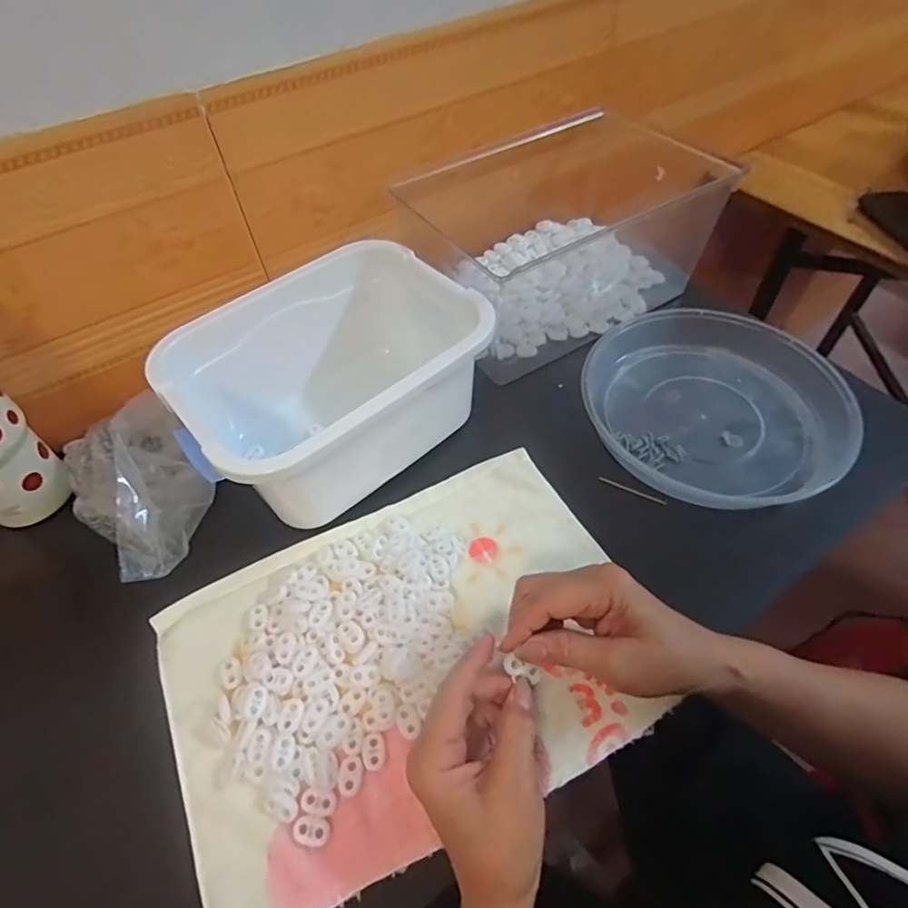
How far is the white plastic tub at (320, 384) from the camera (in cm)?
46.8
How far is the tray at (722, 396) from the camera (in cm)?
49.6
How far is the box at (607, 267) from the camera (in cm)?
60.1
